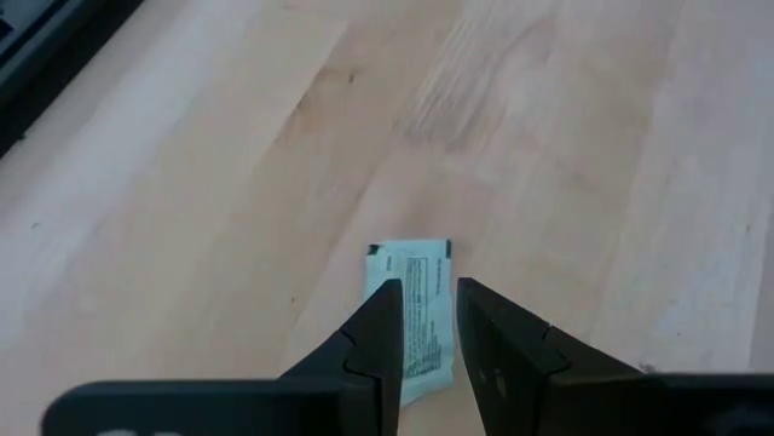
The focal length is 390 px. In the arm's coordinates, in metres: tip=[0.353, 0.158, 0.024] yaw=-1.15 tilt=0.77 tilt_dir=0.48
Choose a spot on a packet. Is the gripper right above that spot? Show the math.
Packet: pixel (411, 277)
Spot straight below the gripper: (424, 306)
Offset right in the picture ~ -0.004 m
Offset up in the picture ~ 0.009 m
Picture right, in the arm's axes = (cos(yaw), sin(yaw)) = (cos(-1.15), sin(-1.15)) = (0.408, -0.913)
Picture up, in the arm's axes = (-sin(yaw), cos(yaw)) = (0.913, 0.408)
Move = offset right * picture right + offset up * picture up = -0.004 * (0.408, -0.913) + 0.009 * (0.913, 0.408) = (0.007, 0.007) m
Target = tip + move = (0.353, 0.158) + (0.007, 0.007) = (0.360, 0.165) m
Length of the move = sqrt(0.007**2 + 0.007**2) = 0.010 m
Lined up (within 0.02 m)? 0.010 < 0.02, so yes
